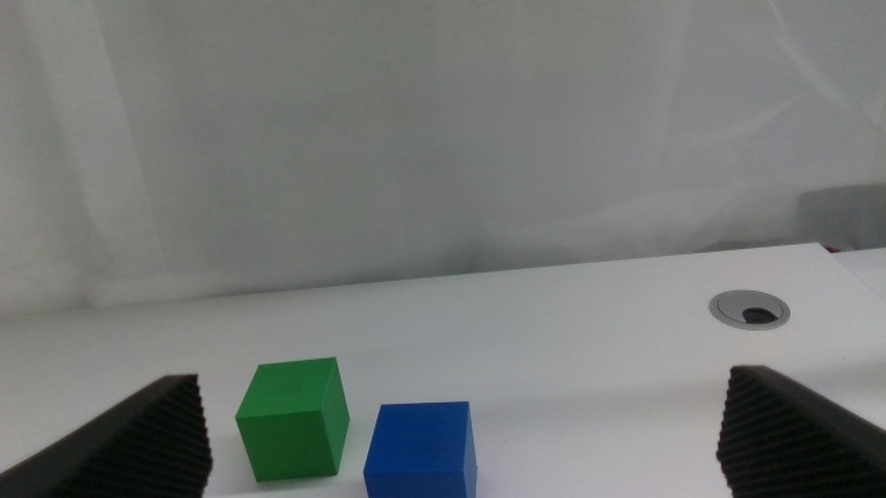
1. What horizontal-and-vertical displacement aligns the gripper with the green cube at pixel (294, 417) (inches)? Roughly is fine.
left by 4 in, down by 6 in
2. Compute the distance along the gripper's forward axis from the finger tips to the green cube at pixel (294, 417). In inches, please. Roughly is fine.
8 in
